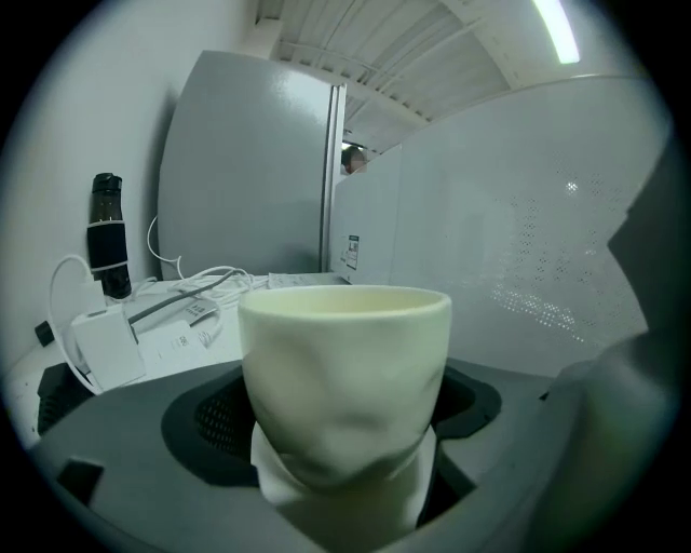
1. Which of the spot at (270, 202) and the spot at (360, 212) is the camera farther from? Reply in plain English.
My answer is the spot at (270, 202).
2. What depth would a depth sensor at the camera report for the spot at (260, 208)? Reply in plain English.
Close to 432 mm.
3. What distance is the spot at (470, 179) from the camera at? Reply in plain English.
Around 114 mm.
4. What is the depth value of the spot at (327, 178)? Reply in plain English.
Maybe 516 mm.
